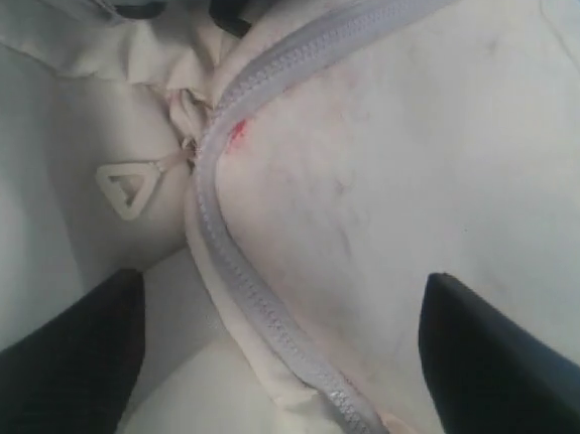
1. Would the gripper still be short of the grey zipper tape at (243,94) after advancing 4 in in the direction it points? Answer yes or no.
No
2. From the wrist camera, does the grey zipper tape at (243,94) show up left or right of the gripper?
left
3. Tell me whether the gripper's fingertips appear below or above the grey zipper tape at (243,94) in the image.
Below
